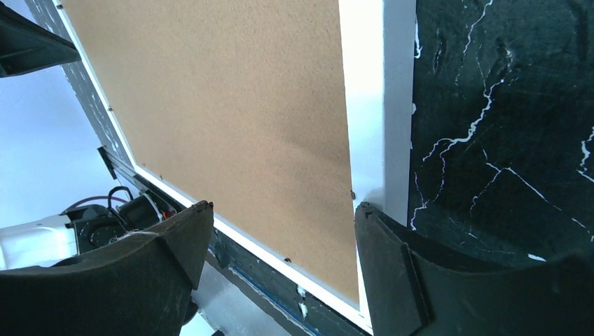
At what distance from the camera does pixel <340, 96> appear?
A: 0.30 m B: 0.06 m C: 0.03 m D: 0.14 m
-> D: 0.14 m
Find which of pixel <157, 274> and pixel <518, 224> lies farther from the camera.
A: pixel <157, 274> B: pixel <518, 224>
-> B: pixel <518, 224>
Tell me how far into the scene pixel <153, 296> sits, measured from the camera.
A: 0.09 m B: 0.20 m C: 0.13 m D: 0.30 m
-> A: 0.09 m
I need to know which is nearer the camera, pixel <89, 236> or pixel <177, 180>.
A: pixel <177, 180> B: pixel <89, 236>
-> A: pixel <177, 180>
